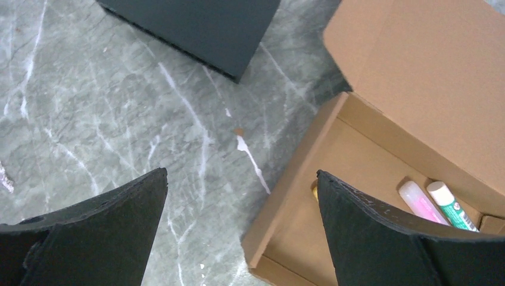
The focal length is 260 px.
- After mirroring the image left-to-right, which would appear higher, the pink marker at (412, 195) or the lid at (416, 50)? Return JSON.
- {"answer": "the lid"}
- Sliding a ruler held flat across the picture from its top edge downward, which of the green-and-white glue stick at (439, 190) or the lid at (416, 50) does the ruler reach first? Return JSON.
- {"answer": "the lid"}
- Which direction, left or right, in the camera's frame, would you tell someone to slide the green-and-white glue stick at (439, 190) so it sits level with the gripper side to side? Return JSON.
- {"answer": "left"}
